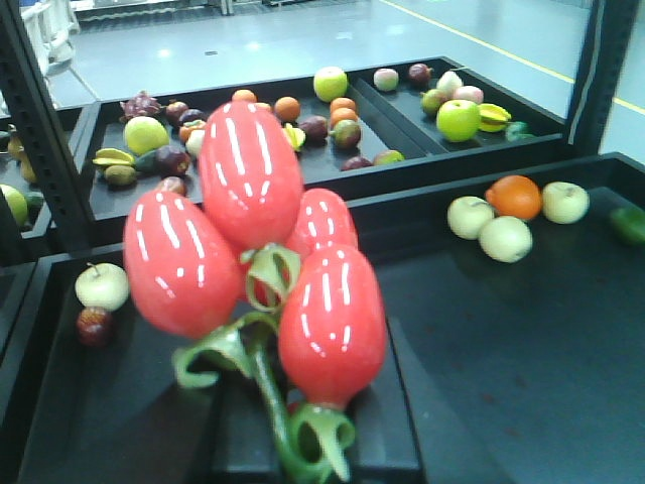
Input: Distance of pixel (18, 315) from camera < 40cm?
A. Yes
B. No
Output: B.
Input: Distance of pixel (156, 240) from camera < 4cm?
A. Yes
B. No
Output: B.
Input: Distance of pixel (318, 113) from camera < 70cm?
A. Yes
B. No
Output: B.
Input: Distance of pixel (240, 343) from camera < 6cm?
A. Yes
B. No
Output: B.
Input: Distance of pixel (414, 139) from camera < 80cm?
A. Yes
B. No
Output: B.
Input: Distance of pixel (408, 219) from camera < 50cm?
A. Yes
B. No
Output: B.
